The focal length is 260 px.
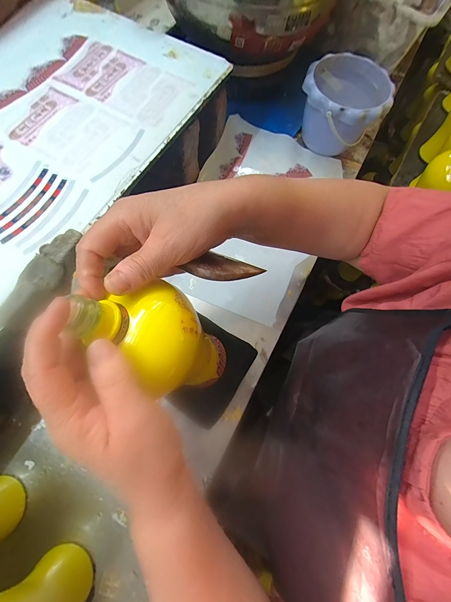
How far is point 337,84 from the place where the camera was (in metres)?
0.53

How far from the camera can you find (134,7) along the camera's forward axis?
64.8 centimetres

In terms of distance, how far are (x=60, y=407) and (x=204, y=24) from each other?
0.59 metres

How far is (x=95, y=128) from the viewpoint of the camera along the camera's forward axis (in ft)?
1.22

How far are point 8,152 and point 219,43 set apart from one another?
0.38 meters

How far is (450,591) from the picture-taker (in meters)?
0.14

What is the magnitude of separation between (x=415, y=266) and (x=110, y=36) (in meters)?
0.58

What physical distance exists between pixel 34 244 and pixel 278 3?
514 millimetres

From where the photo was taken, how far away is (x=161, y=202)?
0.617ft

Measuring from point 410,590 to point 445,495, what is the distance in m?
0.06

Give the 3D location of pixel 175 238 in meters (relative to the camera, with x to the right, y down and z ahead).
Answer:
(-0.036, -0.045, 0.186)

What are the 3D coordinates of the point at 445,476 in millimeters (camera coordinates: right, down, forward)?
(141, 113, 169)

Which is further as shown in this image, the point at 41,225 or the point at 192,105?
the point at 192,105

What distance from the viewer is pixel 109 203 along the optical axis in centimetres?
33.5

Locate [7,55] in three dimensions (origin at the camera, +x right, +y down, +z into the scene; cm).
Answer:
(-34.5, -38.9, 41.6)

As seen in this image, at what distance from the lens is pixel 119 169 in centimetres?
34.9

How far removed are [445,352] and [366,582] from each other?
161 mm

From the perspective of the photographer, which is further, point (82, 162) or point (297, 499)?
point (82, 162)

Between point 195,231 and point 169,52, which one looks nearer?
point 195,231

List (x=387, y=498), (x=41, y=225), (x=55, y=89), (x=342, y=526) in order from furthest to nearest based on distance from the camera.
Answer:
(x=55, y=89), (x=41, y=225), (x=342, y=526), (x=387, y=498)

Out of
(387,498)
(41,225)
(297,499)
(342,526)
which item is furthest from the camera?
(41,225)

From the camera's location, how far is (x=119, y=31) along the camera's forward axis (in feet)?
1.43

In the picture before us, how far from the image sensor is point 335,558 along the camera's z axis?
0.622 ft
